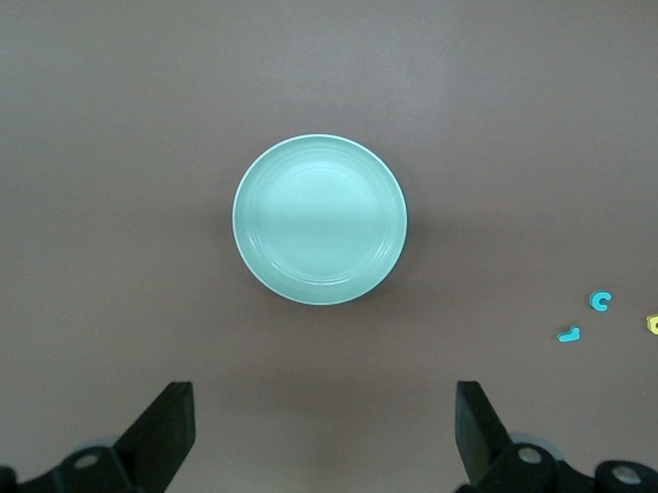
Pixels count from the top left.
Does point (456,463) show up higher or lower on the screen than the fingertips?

lower

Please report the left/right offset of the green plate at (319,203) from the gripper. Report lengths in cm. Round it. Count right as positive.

-3

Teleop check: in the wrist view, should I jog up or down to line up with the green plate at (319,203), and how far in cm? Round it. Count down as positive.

-5

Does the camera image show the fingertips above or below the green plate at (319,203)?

below

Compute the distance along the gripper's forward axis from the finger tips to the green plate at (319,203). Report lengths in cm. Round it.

36

